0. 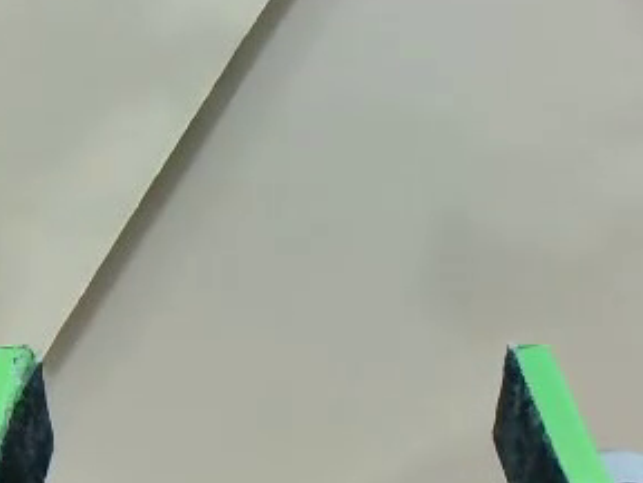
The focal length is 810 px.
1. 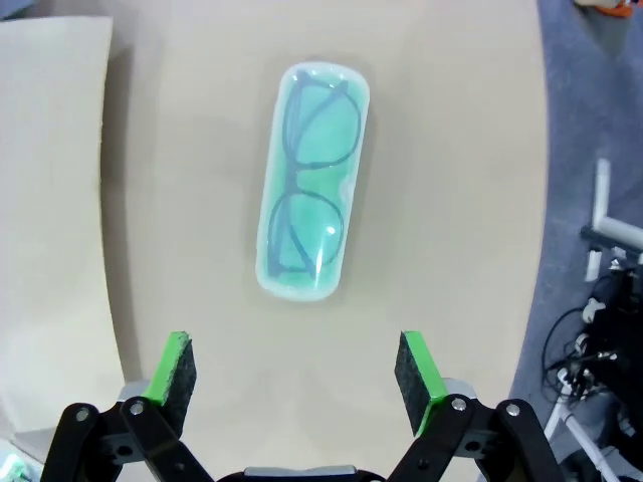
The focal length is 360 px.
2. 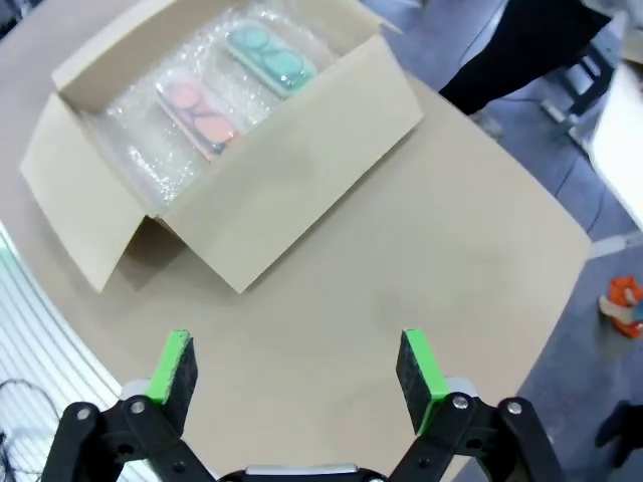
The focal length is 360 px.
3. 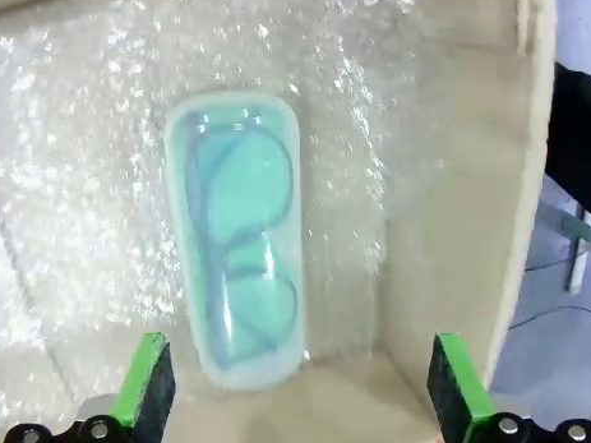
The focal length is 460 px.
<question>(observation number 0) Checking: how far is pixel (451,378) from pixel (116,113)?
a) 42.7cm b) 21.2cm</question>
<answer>b</answer>
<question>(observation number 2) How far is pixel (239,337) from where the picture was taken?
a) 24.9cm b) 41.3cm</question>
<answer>b</answer>
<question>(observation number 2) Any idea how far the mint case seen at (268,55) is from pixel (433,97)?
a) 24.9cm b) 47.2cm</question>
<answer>a</answer>
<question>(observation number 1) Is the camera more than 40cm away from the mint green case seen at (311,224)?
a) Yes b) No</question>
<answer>b</answer>
